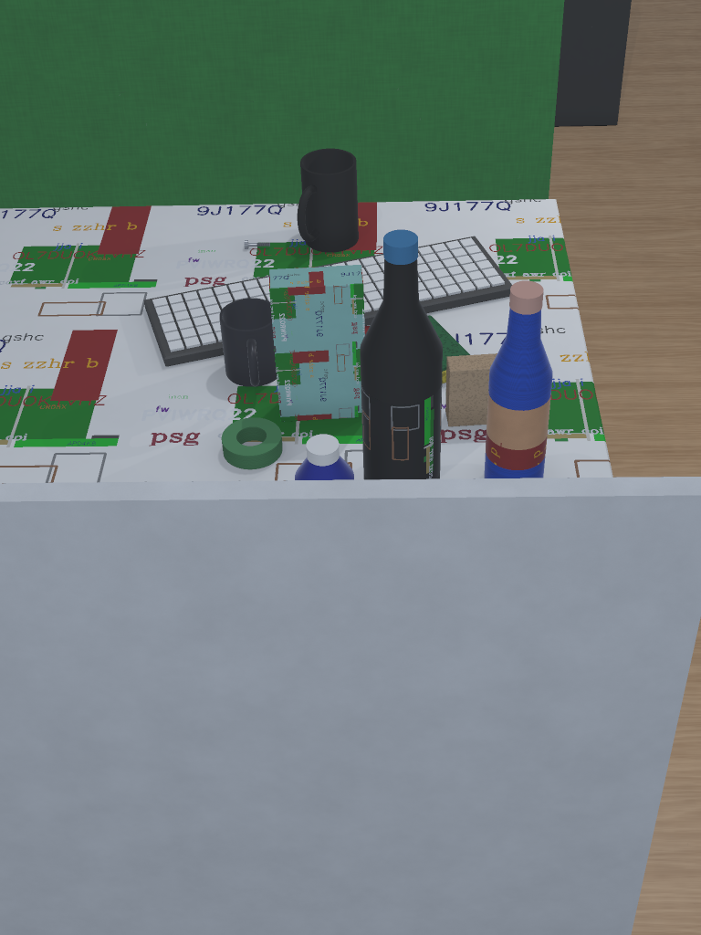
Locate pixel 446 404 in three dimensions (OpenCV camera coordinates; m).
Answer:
(0.104, -0.068, 1.382)

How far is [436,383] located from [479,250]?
492 millimetres

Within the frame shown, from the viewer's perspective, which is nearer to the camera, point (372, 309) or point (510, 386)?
point (510, 386)

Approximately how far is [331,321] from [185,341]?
0.805 ft

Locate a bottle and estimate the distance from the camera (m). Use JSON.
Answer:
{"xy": [401, 374], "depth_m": 1.148}

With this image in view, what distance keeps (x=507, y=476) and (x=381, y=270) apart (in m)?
0.424

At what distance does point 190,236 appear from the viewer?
5.571 ft

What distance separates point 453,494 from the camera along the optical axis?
91.1 cm

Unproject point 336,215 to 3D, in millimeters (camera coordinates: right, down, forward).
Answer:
(-18, -320, 1623)

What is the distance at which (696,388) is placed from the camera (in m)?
2.574

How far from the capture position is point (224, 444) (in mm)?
1340

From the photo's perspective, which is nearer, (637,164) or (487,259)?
(487,259)

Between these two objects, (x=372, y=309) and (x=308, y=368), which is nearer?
(x=308, y=368)

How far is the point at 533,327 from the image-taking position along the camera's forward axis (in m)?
1.171

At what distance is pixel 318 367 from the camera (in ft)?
4.428

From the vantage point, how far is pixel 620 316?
277.4 centimetres

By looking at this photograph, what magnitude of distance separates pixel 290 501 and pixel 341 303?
43.1 cm

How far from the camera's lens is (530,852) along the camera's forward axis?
120.0 centimetres
